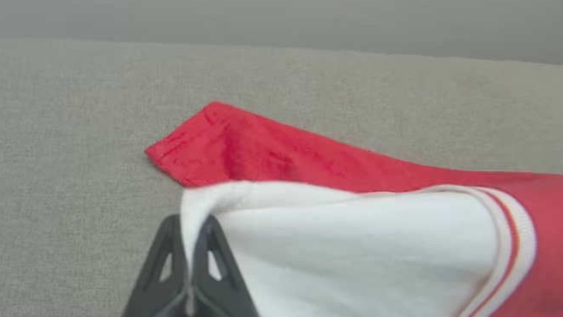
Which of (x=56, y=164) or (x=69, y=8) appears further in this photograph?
(x=69, y=8)

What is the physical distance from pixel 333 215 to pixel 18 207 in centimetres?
26.8

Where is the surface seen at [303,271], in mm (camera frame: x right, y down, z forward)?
(7, 34, 128)

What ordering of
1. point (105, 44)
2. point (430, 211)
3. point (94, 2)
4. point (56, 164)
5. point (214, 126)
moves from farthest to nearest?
point (94, 2)
point (105, 44)
point (214, 126)
point (56, 164)
point (430, 211)

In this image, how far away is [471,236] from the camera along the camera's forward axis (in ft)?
0.48

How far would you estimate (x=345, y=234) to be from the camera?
0.13 metres

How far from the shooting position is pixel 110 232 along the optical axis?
0.29 m

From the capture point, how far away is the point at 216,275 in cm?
8.5

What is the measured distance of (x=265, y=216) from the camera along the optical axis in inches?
4.64

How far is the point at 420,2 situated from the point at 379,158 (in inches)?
16.98

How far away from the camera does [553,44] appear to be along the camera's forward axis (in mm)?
853

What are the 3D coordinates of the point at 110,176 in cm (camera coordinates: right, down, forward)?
(-13.9, 1.3, 32.7)

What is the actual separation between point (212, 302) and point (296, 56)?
46.7 cm

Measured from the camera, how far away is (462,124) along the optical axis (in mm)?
493

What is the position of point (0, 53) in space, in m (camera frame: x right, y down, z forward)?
(-0.301, -0.119, 0.408)

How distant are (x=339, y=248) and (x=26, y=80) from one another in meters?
0.38

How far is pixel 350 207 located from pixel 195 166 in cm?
23.6

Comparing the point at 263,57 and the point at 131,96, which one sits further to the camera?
the point at 263,57

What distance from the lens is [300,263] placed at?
126 mm

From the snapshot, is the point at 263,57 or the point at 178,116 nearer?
the point at 178,116

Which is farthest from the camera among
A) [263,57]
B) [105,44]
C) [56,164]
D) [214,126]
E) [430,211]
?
[263,57]

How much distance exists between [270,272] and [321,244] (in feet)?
0.06

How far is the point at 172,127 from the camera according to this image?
0.38 m
